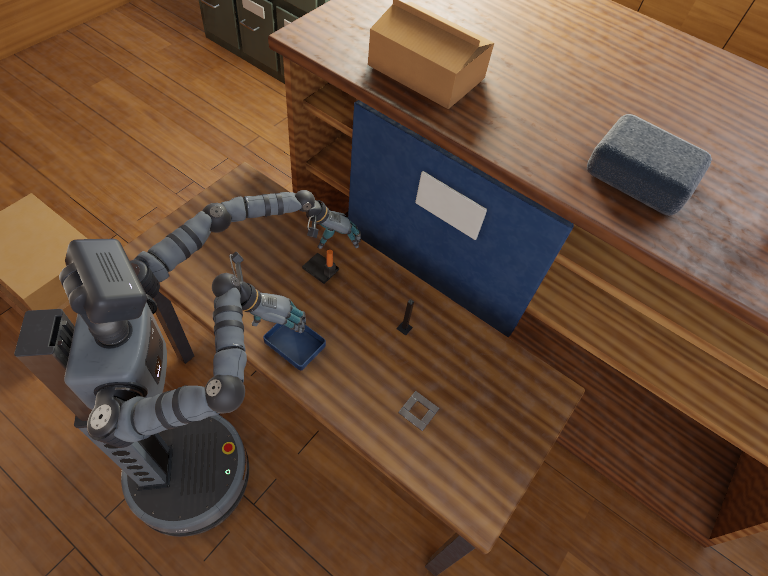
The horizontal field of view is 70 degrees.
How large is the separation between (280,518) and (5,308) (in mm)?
1646

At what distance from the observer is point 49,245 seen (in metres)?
2.27

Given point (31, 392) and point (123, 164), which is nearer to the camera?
point (31, 392)

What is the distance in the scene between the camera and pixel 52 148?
10.393ft

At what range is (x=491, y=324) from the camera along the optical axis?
209.4 centimetres

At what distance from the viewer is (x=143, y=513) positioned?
6.358 ft

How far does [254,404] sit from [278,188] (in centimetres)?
97.4

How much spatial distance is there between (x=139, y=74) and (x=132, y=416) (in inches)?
124.94

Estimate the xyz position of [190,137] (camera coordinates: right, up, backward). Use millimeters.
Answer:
(-1173, 912, -3318)

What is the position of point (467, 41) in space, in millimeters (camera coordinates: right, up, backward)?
(247, 728, -1618)

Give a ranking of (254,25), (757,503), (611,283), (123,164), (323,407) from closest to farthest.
(323,407)
(611,283)
(757,503)
(123,164)
(254,25)

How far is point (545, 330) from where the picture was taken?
8.794ft

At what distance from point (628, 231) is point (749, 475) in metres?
1.45

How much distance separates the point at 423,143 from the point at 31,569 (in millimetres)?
2067

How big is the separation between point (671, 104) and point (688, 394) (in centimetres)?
98.5

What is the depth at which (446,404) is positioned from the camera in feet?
5.41

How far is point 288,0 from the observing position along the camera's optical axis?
10.270 ft

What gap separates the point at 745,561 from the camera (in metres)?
2.24

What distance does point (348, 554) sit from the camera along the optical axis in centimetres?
212.4

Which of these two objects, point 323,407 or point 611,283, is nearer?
point 323,407

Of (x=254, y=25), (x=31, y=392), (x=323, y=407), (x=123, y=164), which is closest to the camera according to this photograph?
(x=323, y=407)

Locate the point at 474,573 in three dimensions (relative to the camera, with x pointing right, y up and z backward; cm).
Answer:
(35.1, -110.8, -212.6)

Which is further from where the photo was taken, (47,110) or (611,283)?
(47,110)
